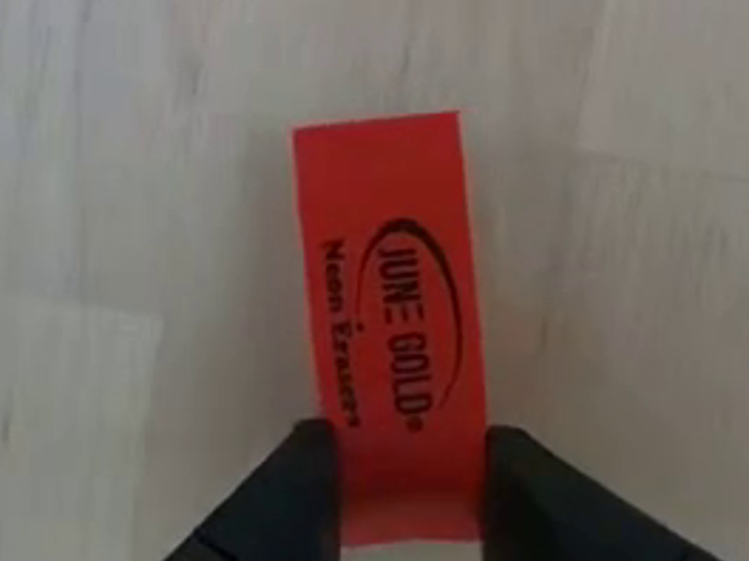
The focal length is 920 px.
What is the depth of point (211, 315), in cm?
11.3
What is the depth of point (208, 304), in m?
0.113
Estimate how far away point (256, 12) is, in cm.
11.0
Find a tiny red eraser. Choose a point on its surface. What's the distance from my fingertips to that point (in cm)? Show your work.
Where the fingertips would meet: at (419, 476), depth ≈ 11.0 cm
Tiny red eraser: at (387, 321), depth ≈ 10.3 cm
Ahead = object depth - fingertip depth = 10.3 - 11.0 = -0.7 cm
Right of the fingertips ≈ -0.4 cm
Down from the fingertips ≈ -1.8 cm
Straight-line distance = sqrt(ahead^2 + right^2 + down^2) = sqrt((-0.7)^2 + (-0.4)^2 + (-1.8)^2) = 2.0 cm
